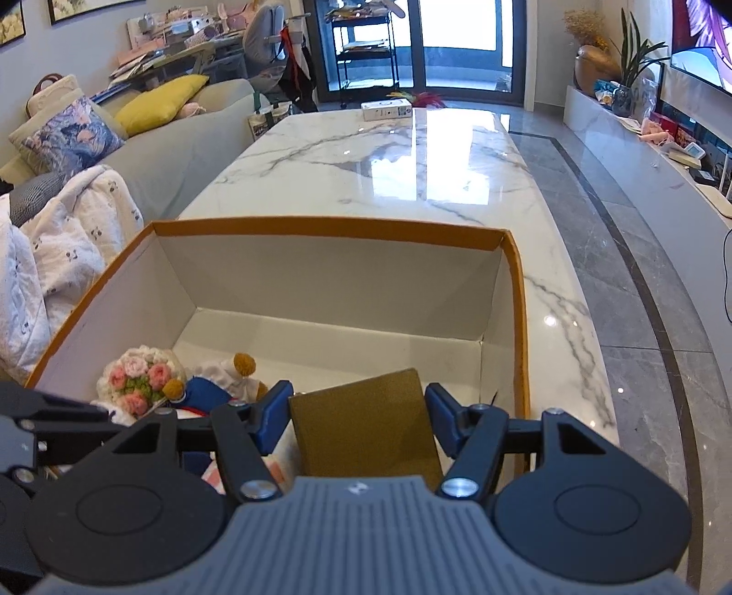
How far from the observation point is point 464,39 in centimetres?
195.9

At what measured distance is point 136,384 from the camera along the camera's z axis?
19.8cm

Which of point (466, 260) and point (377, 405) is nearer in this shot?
point (377, 405)

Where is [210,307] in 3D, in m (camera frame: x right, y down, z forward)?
(-0.156, -0.001, 0.331)

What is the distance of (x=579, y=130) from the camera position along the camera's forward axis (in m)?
1.638

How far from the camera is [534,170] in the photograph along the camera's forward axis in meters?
1.353

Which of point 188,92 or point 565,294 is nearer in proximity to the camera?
point 565,294

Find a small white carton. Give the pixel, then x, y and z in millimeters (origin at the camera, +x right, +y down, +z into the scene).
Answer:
[387,110], at (61, -465, 710)

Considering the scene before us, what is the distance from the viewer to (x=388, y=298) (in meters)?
0.262

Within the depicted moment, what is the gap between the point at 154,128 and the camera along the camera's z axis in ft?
3.669

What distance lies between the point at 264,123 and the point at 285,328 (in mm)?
1333

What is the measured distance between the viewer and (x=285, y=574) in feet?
0.113

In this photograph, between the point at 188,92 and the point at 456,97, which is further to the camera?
the point at 456,97

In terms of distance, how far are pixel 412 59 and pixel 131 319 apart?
2727 millimetres

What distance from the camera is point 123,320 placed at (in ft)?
0.795

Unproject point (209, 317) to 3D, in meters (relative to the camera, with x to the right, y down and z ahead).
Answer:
(-0.157, 0.009, 0.329)

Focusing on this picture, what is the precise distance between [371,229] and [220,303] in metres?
0.184

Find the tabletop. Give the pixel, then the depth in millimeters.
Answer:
(366, 151), 588 millimeters

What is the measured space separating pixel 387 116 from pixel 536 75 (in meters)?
2.098

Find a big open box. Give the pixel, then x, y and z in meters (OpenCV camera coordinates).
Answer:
[330, 229], at (-0.021, -0.053, 0.225)
